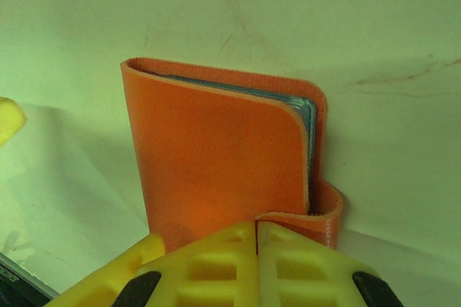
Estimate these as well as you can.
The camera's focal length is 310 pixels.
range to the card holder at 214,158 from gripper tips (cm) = 2.7
